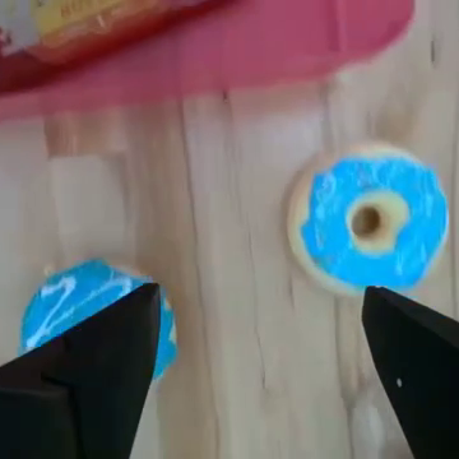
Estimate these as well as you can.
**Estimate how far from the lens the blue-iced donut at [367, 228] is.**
220 millimeters

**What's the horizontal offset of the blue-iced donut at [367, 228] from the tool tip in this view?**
right by 65 millimeters

